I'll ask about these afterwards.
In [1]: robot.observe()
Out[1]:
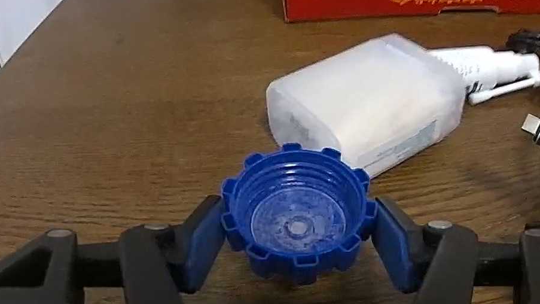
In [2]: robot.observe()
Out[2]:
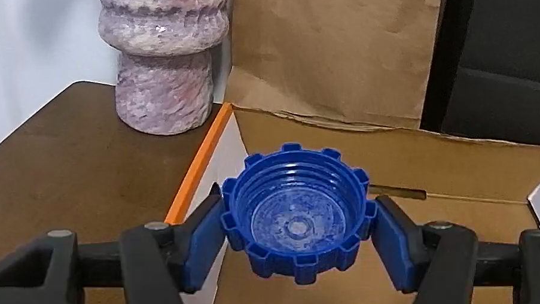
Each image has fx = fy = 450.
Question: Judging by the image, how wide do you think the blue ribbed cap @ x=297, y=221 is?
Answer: 5.0 centimetres

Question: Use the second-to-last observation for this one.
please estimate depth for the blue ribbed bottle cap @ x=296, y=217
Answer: 15.0 centimetres

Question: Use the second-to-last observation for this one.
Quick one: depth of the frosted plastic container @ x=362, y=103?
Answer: 20.5 centimetres

